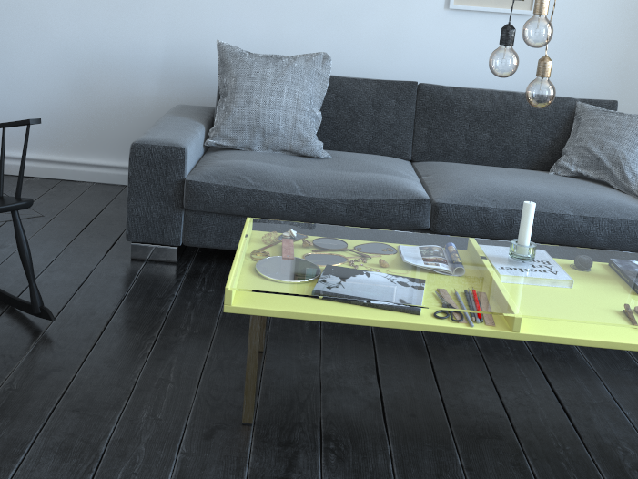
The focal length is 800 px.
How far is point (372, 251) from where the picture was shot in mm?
11661

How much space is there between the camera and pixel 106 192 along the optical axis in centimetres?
408

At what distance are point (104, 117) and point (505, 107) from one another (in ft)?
6.71

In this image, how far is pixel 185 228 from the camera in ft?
10.3

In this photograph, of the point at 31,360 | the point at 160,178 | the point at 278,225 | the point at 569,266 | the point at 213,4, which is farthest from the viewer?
the point at 278,225

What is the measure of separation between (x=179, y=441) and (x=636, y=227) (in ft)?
6.43

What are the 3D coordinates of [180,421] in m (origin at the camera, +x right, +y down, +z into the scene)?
(-0.36, 0.47, 2.10)

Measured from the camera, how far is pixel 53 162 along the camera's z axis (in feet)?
13.8

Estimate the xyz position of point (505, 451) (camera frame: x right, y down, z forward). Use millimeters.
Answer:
(476, 538, 2136)

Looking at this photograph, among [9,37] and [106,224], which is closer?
[106,224]

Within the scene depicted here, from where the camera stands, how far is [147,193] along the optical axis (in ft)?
10.1

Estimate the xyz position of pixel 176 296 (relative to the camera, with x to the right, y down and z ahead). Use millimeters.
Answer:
(-515, 203, 2895)

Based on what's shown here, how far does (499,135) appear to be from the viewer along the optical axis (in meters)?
3.74

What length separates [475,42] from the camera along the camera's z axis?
4.04 metres

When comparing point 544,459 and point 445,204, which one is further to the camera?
point 445,204

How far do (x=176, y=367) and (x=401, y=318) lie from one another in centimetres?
76

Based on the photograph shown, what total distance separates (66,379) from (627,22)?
322 centimetres

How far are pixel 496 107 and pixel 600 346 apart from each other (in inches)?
78.0

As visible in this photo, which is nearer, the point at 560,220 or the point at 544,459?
the point at 544,459

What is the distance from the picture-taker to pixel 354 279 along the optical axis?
11335mm

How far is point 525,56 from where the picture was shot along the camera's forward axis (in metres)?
4.06

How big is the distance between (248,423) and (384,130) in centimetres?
195

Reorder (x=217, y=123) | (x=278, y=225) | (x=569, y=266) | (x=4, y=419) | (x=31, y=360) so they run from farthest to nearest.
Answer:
(x=278, y=225)
(x=569, y=266)
(x=217, y=123)
(x=31, y=360)
(x=4, y=419)
